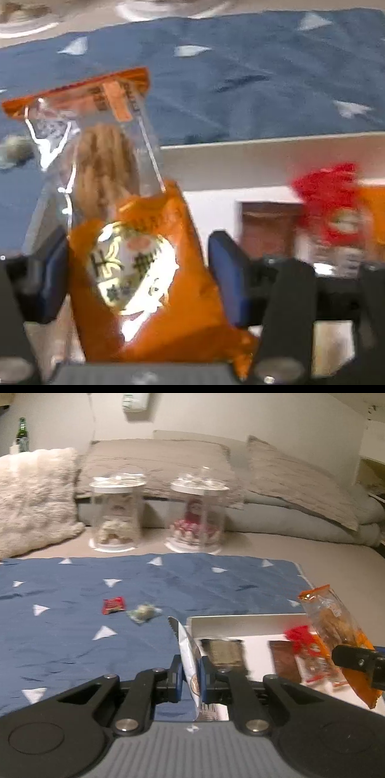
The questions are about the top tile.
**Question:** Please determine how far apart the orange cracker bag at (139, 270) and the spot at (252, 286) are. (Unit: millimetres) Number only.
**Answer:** 38

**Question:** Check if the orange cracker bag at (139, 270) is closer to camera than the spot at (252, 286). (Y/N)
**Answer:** N

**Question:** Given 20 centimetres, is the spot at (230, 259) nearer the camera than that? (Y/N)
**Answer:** Y

